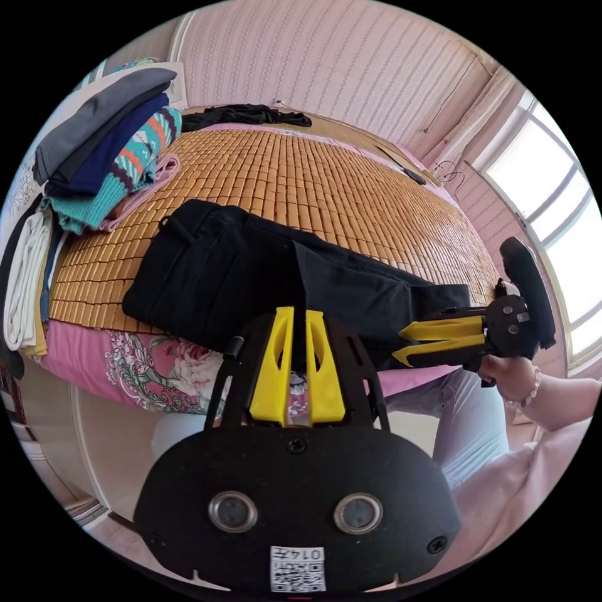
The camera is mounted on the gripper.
Which lies at a shorter distance from the camera: the surface at (314,155) or the surface at (440,374)?
a: the surface at (314,155) b: the surface at (440,374)
=> b
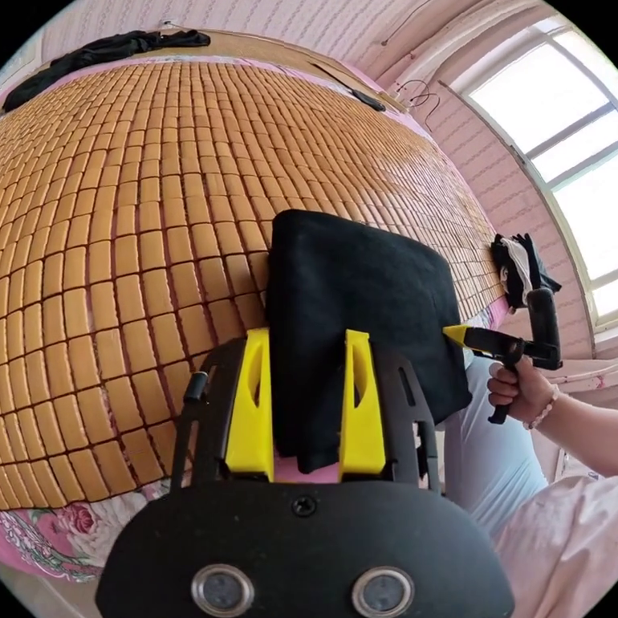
Which lies at a shorter distance from the camera: the surface at (251,288) or the surface at (410,154)?
a: the surface at (251,288) b: the surface at (410,154)
=> a
